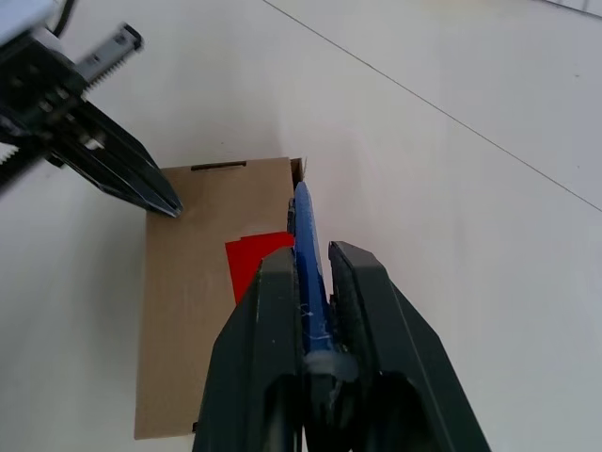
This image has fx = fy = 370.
Could you check which is nearer to the camera, point (419, 332) or point (155, 264)?
Options: point (419, 332) | point (155, 264)
point (419, 332)
Estimate how far from the lens point (295, 215) is.
Options: 0.174 m | 0.109 m | 0.069 m
0.109 m
Point (358, 389) — depth?
Options: 0.087 m | 0.042 m | 0.061 m | 0.125 m
0.061 m
Looking at this photo, what's the depth of point (44, 148)?
Options: 0.713 m | 0.359 m | 0.181 m
0.181 m
Which is farther from the spot the photo was taken from, point (127, 26) or point (240, 103)?
Options: point (240, 103) | point (127, 26)
point (240, 103)
